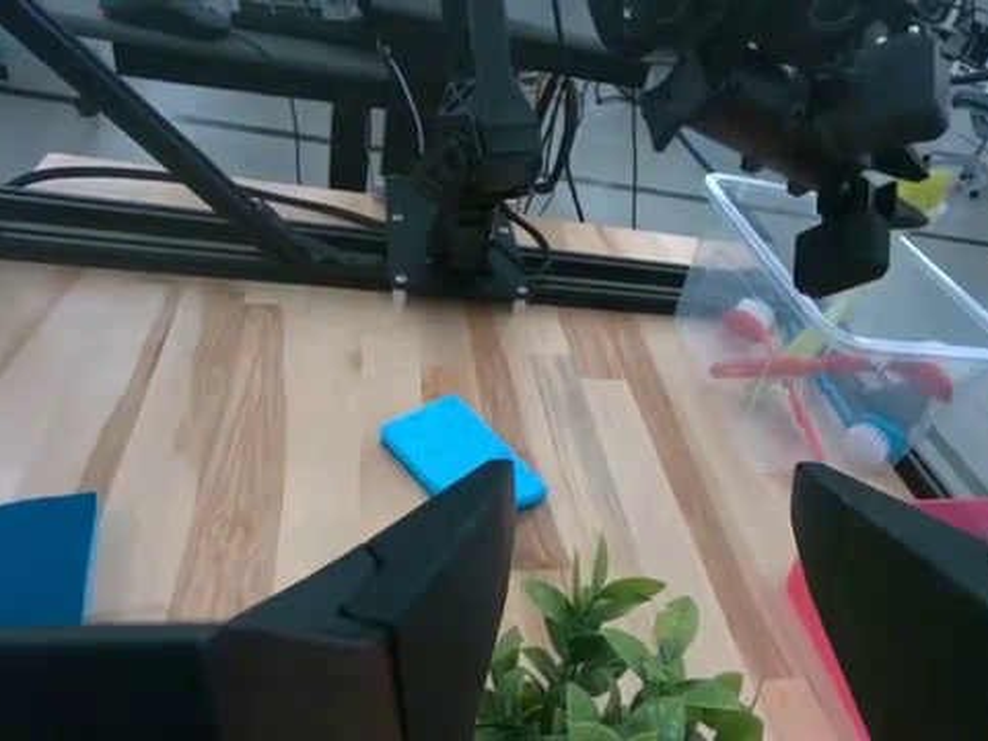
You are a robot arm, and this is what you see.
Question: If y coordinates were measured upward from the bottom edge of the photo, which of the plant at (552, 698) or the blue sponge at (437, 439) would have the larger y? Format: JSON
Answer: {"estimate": "the blue sponge"}

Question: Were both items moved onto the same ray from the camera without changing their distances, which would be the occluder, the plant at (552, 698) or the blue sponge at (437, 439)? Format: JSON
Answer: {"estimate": "the plant"}

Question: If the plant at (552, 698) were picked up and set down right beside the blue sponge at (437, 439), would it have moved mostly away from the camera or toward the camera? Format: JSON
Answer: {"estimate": "away from the camera"}

